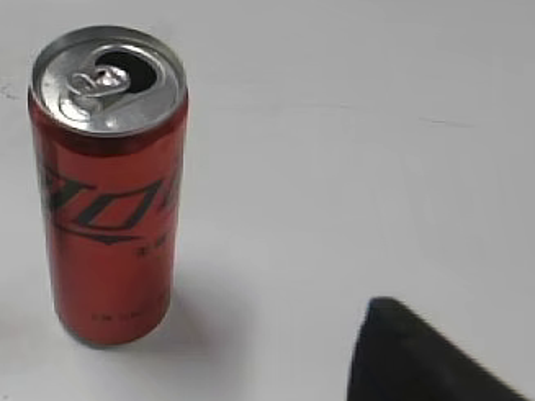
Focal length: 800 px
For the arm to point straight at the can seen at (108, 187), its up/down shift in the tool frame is 2.9 centimeters down.
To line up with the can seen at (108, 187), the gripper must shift left.
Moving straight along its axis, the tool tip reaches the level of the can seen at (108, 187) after 13.8 centimeters.
